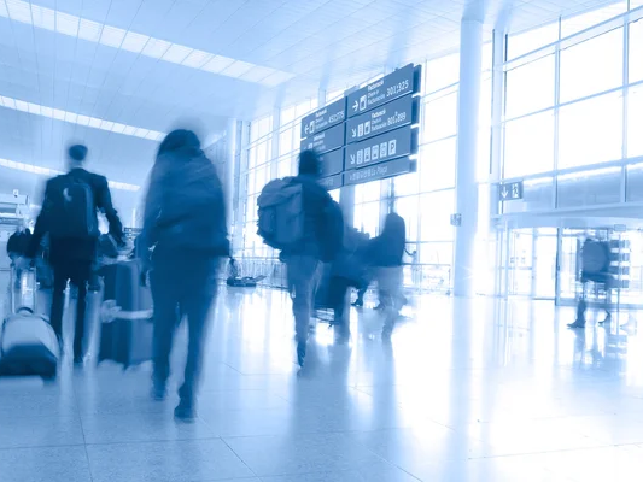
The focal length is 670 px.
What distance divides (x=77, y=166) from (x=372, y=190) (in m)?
19.6

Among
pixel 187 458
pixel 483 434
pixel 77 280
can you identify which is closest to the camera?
pixel 187 458

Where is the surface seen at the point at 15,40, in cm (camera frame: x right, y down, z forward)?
(-1024, -672, 2274)

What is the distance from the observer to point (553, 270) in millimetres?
21846

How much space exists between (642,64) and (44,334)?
15.4 meters

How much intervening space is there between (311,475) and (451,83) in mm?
19803

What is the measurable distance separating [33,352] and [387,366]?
9.40 feet

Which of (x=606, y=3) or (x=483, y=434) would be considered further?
(x=606, y=3)

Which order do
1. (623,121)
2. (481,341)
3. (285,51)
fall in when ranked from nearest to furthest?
1. (481,341)
2. (623,121)
3. (285,51)

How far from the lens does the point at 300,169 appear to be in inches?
226

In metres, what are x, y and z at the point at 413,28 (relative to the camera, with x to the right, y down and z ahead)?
(2.56, -5.94, 18.77)

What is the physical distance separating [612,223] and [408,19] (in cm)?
759

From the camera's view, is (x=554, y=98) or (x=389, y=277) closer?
(x=389, y=277)

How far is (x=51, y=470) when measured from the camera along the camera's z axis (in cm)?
276

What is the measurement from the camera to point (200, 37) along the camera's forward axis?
20.6 m

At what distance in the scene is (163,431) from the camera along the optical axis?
11.4 ft

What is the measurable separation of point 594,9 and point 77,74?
18.8 m

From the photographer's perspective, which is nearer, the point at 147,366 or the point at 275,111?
the point at 147,366

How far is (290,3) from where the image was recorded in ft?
57.1

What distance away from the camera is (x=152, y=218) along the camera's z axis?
3988 mm

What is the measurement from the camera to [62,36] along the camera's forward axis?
21.8m

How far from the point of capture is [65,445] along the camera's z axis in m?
3.15

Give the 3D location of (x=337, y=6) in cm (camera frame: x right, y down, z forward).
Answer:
(41, -606, 1742)
